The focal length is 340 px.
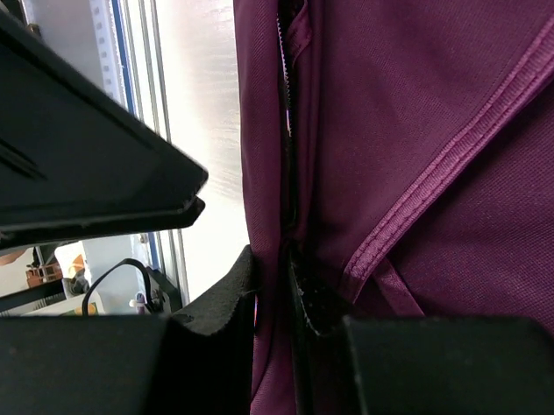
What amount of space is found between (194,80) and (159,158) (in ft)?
0.405

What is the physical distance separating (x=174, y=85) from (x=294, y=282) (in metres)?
0.159

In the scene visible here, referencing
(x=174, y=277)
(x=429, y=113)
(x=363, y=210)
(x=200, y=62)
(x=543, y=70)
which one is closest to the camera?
(x=543, y=70)

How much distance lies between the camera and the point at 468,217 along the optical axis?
8.8 cm

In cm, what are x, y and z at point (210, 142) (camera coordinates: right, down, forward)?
(-3.7, -3.6, 19.1)

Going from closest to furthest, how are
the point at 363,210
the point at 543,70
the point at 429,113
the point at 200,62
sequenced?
the point at 543,70 < the point at 429,113 < the point at 363,210 < the point at 200,62

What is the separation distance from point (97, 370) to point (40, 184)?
2.39 inches

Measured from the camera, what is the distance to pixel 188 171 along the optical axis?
0.085 m

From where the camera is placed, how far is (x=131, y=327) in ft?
0.112

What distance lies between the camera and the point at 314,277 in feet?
0.359

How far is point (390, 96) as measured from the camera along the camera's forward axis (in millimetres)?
100

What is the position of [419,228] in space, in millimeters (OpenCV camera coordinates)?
(42, 6, 100)

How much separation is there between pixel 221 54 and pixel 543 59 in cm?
13.2

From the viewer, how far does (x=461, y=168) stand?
84 millimetres

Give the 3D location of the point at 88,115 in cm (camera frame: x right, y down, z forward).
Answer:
(-4.4, -2.1, 7.8)

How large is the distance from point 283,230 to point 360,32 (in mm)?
72

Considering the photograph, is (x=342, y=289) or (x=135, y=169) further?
(x=342, y=289)

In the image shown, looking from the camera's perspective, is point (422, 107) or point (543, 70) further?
point (422, 107)

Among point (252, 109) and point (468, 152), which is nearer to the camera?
point (468, 152)

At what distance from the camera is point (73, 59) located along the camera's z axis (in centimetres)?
39.9

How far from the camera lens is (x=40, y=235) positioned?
124mm

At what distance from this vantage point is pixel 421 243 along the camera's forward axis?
0.102 m

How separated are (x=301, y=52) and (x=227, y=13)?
0.058m
